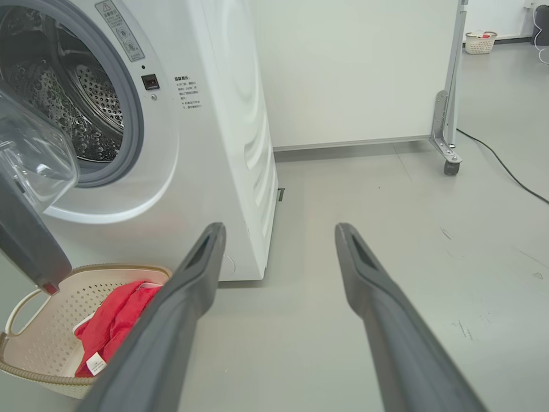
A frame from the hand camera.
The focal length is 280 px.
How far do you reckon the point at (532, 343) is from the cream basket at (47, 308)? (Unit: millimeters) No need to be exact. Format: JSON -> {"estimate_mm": 857}
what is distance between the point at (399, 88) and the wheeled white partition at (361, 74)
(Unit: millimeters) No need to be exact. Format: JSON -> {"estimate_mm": 129}
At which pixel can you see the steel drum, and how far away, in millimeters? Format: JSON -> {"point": [69, 98], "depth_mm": 692}
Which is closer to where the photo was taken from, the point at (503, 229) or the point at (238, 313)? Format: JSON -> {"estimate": "point at (238, 313)"}
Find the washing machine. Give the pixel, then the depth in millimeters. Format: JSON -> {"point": [201, 115], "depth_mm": 392}
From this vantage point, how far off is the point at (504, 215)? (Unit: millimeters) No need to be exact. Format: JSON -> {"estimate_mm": 707}
